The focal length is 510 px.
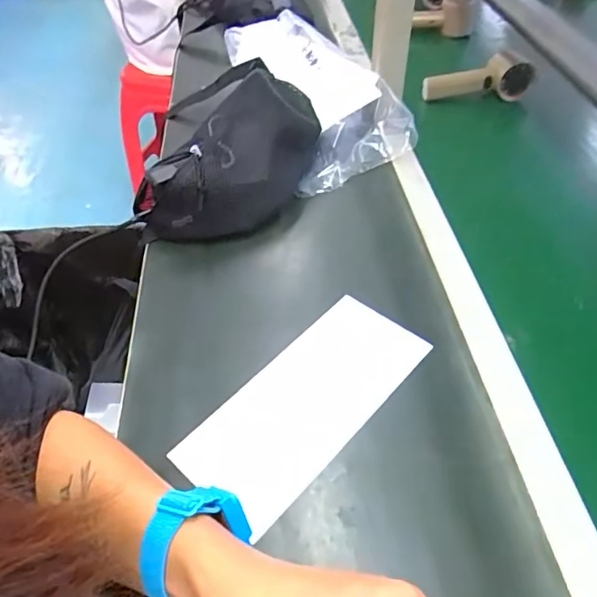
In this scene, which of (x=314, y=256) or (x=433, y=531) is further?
(x=314, y=256)

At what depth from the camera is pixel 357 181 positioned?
634mm

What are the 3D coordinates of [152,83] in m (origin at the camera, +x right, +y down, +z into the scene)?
(-0.411, -0.604, 1.424)

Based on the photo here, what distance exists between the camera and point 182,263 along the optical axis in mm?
542

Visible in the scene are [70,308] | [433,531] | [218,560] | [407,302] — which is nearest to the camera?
[218,560]

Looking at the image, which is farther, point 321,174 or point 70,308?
point 70,308

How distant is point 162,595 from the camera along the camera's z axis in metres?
0.242

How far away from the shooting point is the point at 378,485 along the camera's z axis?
37.5 cm

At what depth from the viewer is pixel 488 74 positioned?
75.2 cm

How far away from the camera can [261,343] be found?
1.512 ft

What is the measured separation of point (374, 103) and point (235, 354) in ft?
1.331

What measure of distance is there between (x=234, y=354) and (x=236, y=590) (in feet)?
0.844

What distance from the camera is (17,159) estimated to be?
1939 mm

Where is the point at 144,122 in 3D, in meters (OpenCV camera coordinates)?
(-0.460, -0.525, 1.509)

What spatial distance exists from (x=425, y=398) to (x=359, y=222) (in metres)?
0.241

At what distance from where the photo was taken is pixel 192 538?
236 mm

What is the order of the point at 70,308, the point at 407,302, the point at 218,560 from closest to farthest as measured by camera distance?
the point at 218,560, the point at 407,302, the point at 70,308

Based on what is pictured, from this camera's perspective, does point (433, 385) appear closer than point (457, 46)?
Yes

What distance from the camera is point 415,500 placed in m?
0.366

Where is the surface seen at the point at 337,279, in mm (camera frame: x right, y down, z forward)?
(41, -20, 524)

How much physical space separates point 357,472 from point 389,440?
0.117ft

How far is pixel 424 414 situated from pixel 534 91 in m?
0.598

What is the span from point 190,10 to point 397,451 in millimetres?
1075
